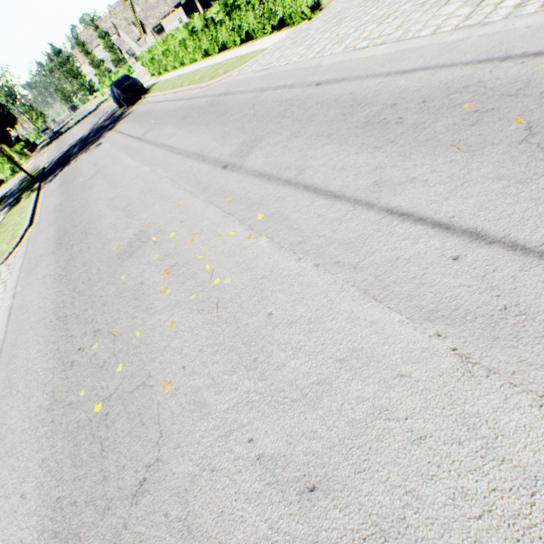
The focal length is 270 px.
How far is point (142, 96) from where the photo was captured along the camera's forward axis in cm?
1991

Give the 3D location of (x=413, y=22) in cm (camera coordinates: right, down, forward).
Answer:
(276, -486, 530)

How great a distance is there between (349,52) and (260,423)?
734cm

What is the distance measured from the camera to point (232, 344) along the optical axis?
8.52 feet

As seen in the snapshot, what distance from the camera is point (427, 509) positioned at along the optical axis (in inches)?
54.9

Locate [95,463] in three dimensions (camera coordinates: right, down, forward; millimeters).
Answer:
(-1607, 1747, 2479)

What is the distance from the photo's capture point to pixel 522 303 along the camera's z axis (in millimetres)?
1754

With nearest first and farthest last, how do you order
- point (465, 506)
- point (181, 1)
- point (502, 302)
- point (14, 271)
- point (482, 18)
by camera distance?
point (465, 506), point (502, 302), point (482, 18), point (14, 271), point (181, 1)

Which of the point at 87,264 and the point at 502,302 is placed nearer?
the point at 502,302

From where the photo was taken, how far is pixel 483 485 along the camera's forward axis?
1.36 metres

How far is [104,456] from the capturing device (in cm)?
248

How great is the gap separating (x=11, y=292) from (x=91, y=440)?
19.5 feet

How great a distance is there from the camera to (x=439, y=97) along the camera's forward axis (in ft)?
11.4

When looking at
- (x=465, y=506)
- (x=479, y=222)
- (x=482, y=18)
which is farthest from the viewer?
(x=482, y=18)

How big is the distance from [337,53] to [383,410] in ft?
24.6

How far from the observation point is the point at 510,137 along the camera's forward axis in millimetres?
2602

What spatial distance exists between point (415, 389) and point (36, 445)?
385cm

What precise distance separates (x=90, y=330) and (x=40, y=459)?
5.12ft

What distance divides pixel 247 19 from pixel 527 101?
13194 millimetres

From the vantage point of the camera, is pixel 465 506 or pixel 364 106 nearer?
pixel 465 506

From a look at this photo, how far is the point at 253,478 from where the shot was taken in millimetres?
1836

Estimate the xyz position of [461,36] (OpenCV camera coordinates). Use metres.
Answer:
(2.91, -3.62, 4.17)

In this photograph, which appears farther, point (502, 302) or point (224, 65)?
point (224, 65)
